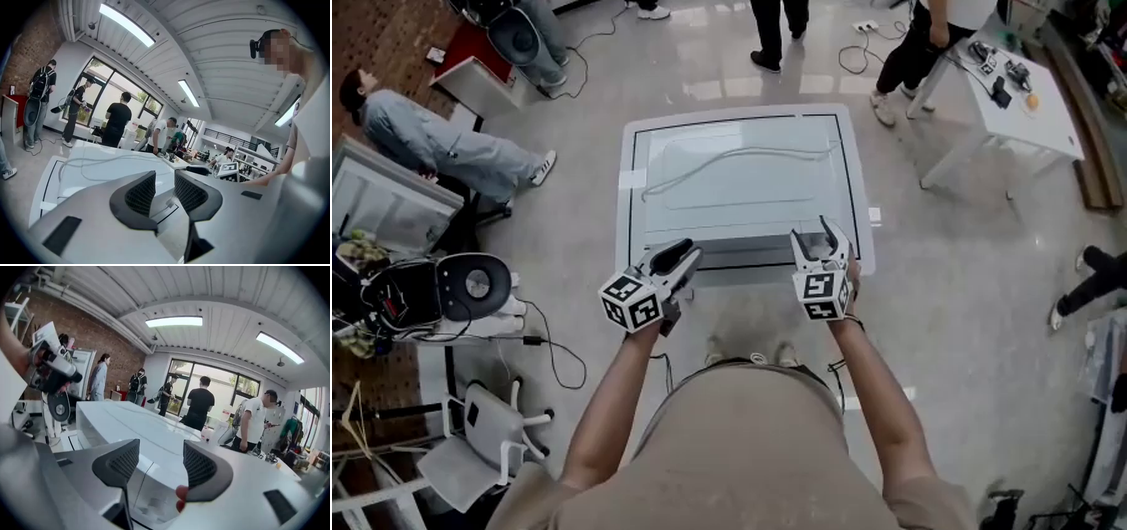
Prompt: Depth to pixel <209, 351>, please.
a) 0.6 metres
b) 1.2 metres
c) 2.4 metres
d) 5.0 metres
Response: c) 2.4 metres

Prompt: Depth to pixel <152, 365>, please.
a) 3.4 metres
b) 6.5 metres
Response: a) 3.4 metres

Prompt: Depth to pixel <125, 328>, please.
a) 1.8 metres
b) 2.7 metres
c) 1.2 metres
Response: a) 1.8 metres

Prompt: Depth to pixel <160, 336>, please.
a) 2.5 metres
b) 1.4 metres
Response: a) 2.5 metres

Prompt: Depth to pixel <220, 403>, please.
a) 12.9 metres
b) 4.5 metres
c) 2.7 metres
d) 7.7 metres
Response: c) 2.7 metres

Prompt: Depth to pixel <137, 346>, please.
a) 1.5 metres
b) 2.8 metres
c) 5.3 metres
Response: b) 2.8 metres

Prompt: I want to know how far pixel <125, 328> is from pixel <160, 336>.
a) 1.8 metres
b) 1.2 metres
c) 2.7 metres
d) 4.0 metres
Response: b) 1.2 metres

